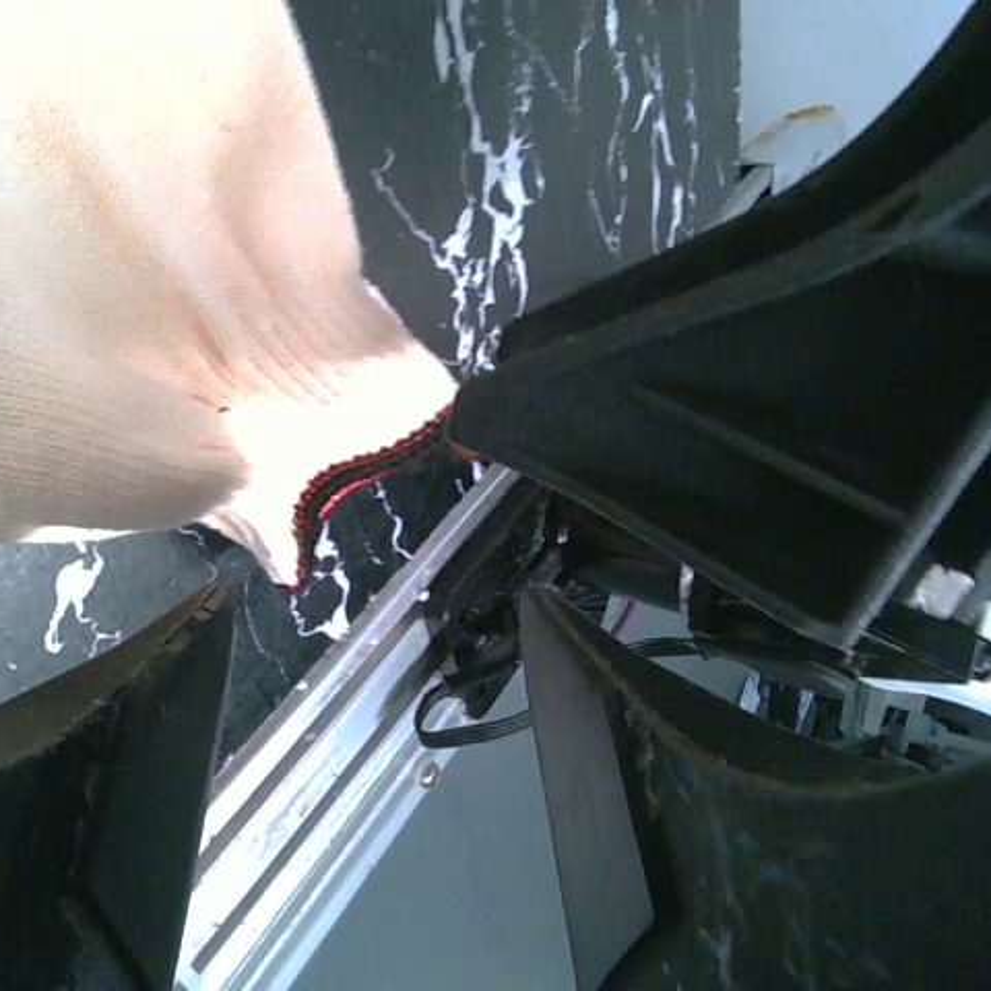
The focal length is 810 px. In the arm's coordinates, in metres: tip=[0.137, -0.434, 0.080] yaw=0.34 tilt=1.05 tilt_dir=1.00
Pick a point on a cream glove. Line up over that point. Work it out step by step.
Cream glove: at (50, 232)
Where the gripper would land: (142, 531)
Gap right in the image ≈ -0.024 m
Gap up in the image ≈ 0.066 m
Image right, in the arm's axes = (cos(yaw), sin(yaw)) = (cos(0.34), sin(0.34)) = (0.943, 0.333)
Image up, in the arm's axes = (-sin(yaw), cos(yaw)) = (-0.333, 0.943)
Move = gap right × image right + gap up × image up = -0.024 × (0.943, 0.333) + 0.066 × (-0.333, 0.943) = (-0.045, 0.054) m
New position = tip + move = (0.137, -0.434) + (-0.045, 0.054) = (0.092, -0.380) m
Distance to move = √((-0.045)² + 0.054²) = 0.070 m
Lined up already (within 0.02 m)? 0.070 ≥ 0.02, so no
